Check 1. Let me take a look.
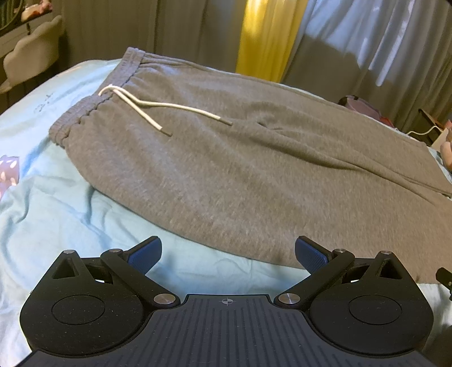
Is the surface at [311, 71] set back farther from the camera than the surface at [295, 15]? Yes.
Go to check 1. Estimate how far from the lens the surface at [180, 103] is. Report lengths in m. Roughly 0.31 m from the viewpoint.
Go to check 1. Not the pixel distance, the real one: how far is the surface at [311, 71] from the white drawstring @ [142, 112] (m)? I'd say 1.08 m.
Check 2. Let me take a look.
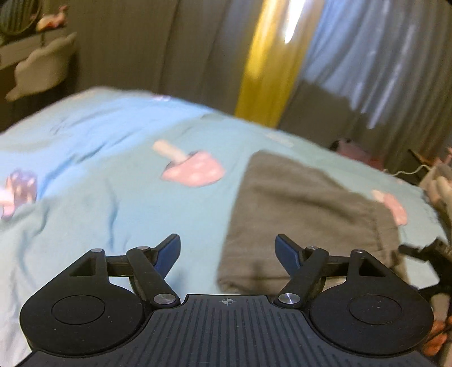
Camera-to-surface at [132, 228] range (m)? Around 0.26 m.
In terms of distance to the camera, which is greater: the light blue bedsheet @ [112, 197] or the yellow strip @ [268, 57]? The yellow strip, it's more distant.
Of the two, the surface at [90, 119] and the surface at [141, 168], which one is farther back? I'd go with the surface at [90, 119].
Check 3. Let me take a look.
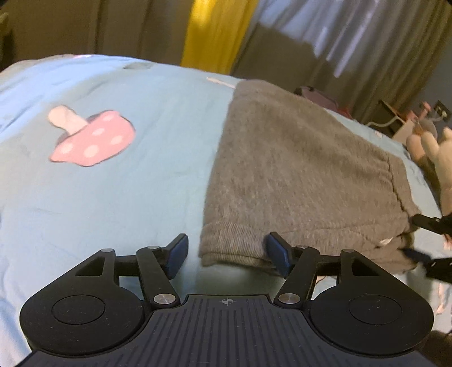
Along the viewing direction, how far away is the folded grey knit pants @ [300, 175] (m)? The folded grey knit pants @ [300, 175] sit about 0.21 m away.
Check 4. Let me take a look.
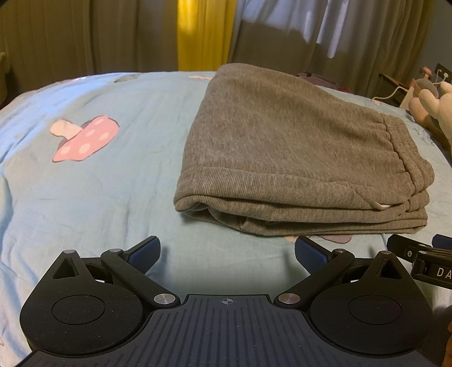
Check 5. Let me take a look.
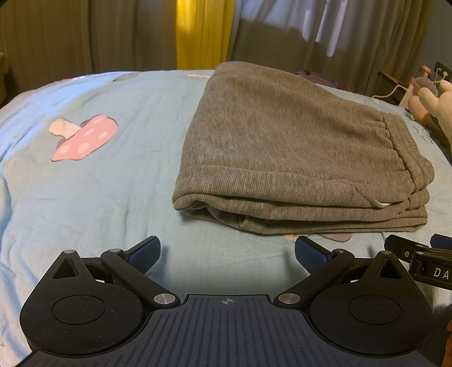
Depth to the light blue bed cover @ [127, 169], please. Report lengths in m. Looks like 0.21 m.
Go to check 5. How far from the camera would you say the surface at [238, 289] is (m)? Roughly 0.16 m from the viewpoint.
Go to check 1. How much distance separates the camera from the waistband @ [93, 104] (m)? 0.28 m from the camera.
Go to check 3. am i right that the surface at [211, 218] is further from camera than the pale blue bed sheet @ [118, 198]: No.
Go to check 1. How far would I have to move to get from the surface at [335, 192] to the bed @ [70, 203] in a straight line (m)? Straight line: 0.33 m.
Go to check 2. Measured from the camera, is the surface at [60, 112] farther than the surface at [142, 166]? Yes.
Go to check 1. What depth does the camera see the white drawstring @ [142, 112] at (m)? Maybe 0.29 m.
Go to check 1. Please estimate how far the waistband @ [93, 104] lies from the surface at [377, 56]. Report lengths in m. 1.38 m or so.
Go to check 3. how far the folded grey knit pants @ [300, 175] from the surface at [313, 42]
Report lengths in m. I get 1.13 m.
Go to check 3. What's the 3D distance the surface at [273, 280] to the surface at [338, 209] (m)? About 0.10 m.
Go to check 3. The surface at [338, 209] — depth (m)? Close to 0.20 m.
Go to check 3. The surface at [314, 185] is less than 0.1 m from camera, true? No.
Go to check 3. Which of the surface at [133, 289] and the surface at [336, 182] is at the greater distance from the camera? Farther: the surface at [336, 182]
